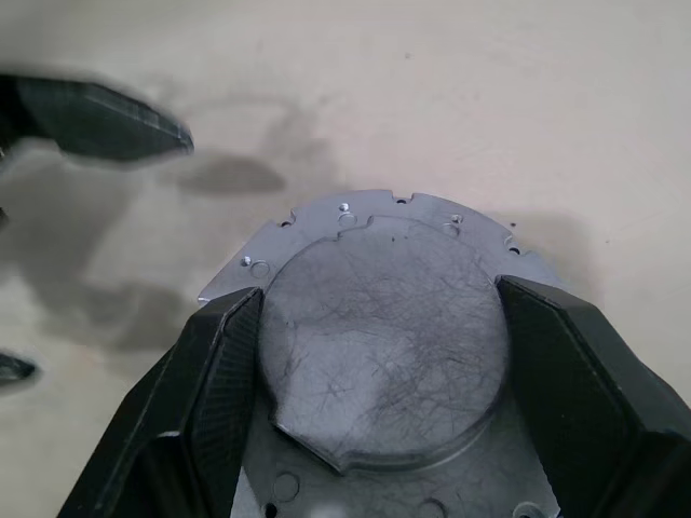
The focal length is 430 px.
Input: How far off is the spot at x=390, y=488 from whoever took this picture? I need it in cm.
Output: Somewhere near 8.0 cm.
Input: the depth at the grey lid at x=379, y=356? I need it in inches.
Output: Estimated at 3.6 in.
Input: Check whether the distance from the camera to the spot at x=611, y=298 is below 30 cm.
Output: yes
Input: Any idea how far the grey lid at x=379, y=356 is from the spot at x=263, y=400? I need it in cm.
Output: About 2.7 cm, straight-line.
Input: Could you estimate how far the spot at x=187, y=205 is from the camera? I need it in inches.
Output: About 7.9 in from the camera.
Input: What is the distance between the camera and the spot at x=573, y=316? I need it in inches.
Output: Roughly 2.9 in from the viewpoint.
